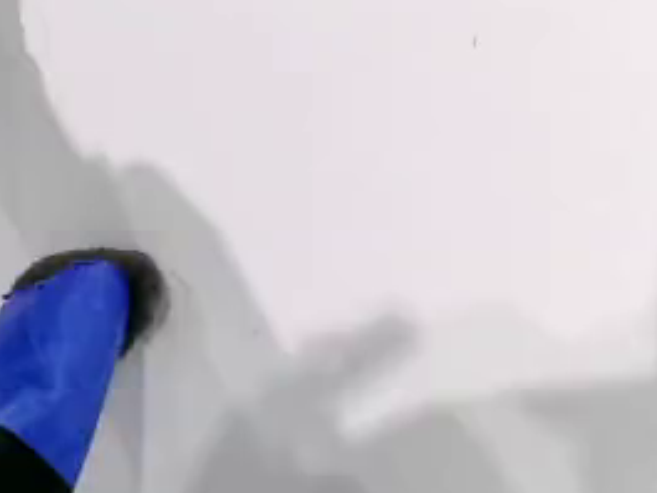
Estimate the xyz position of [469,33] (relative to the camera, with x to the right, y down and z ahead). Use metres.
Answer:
(0.015, -0.023, 0.122)

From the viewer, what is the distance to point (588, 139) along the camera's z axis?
120 mm

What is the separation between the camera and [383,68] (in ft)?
0.415

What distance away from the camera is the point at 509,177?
4.89 inches

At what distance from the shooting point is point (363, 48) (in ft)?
0.416

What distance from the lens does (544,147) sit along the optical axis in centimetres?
12.2

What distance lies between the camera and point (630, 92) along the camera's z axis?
4.63 inches

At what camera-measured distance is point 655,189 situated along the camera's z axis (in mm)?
119

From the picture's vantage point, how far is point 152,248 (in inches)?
5.68

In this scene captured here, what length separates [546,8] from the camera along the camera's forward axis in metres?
0.118
